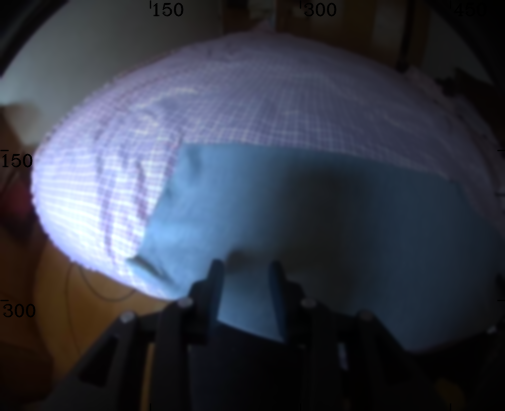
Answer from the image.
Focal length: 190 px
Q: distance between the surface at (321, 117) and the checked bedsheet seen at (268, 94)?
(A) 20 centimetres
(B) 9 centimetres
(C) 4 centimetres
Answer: B
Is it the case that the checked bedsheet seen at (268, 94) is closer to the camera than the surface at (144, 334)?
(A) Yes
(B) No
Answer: B
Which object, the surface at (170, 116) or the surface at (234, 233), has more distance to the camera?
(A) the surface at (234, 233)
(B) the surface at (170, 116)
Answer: B
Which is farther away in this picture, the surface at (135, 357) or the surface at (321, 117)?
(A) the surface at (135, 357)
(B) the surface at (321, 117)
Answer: B
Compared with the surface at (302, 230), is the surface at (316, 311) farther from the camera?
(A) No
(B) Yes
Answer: A
